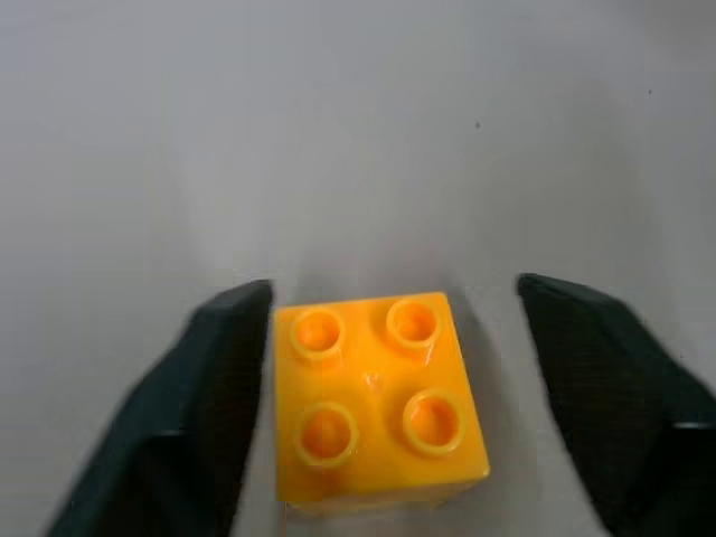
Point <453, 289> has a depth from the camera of one hundred twenty-seven millimetres.
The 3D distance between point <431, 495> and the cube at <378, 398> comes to twenty-four millimetres.
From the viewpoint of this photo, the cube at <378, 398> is eighty-four millimetres away.
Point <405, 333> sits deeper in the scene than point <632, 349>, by twenty-seven millimetres.
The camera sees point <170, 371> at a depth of sixty-seven millimetres.
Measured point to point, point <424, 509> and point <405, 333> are thirty-seven millimetres apart.
